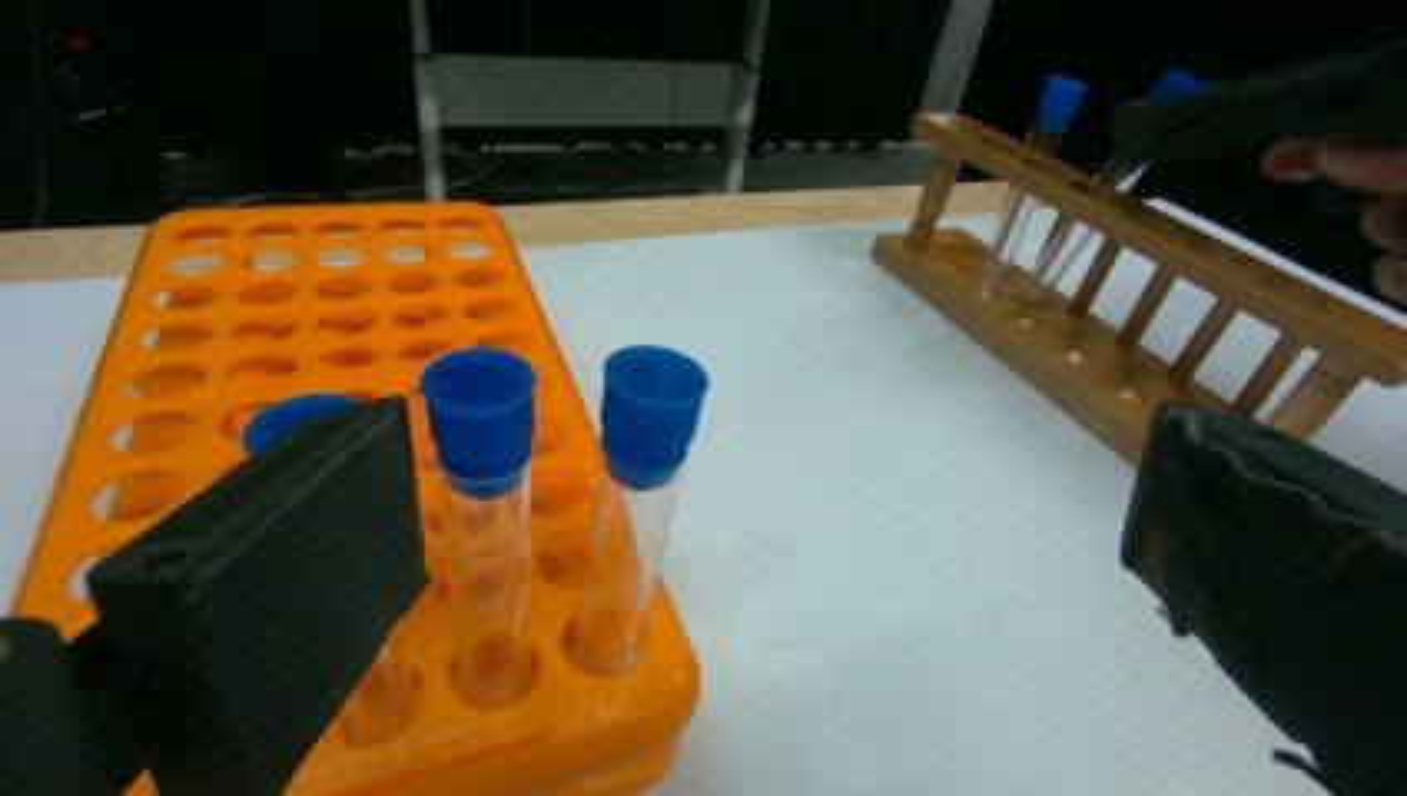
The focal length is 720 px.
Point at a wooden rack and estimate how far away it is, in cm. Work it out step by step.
Position in the image: (1083, 359)
Edge pixels: (914, 222), (1322, 422)
Size in the image = √((1322 - 914)² + (422 - 222)²) = 454 px
Real size ≈ 21.5 cm
Distance = focal length · real size / size in the image = 720 · 21.5 / 454 = 34.1 cm
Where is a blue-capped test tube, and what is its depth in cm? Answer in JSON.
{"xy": [658, 379], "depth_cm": 11.5}
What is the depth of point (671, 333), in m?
0.339
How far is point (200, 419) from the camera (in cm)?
18.6
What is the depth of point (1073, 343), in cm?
35.3
